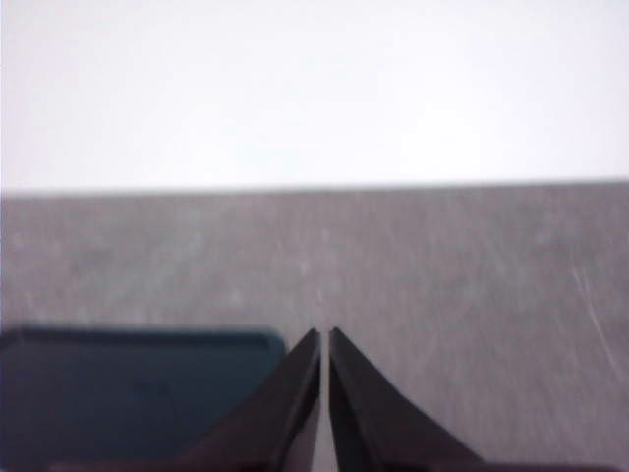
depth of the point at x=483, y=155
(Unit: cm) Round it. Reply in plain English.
The camera is separated from the point at x=483, y=155 by 69 cm.
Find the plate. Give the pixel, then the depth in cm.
I can't find the plate in this picture.
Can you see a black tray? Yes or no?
Yes
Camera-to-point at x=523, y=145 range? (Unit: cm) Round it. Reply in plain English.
The point at x=523, y=145 lies at roughly 67 cm from the camera.
